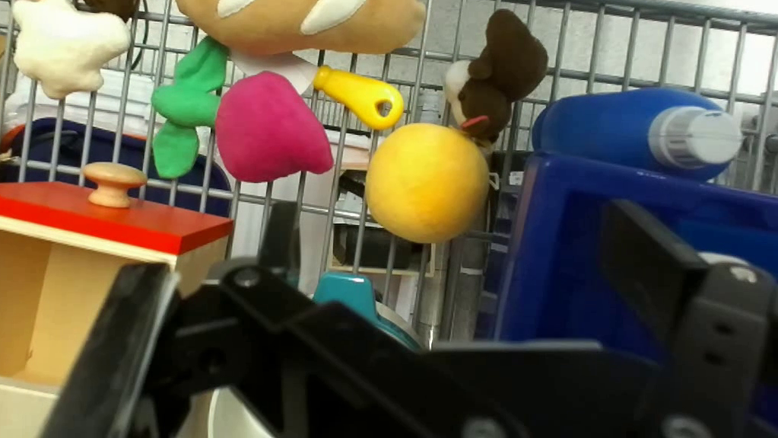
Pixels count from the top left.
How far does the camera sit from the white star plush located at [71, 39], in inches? Roughly 12.8 in from the viewpoint.
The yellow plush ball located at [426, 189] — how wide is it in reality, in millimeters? About 64 mm, judging by the image.
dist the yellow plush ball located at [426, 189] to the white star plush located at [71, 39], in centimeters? 22.2 cm or so.
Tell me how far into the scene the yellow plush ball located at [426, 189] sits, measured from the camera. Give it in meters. The yellow plush ball located at [426, 189] sits about 0.284 m away.
